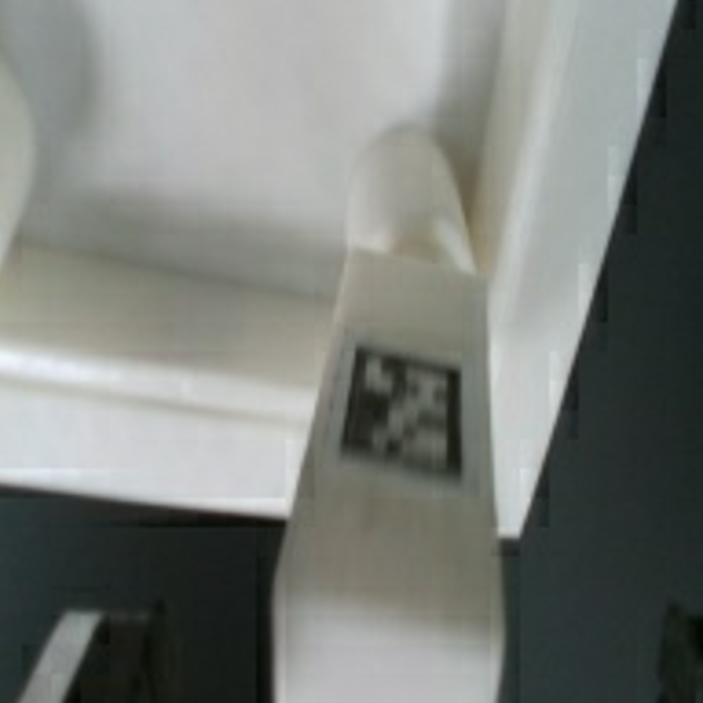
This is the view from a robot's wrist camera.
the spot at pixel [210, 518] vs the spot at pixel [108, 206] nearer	the spot at pixel [108, 206]
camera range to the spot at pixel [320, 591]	8.0 cm
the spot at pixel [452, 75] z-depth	14.9 cm
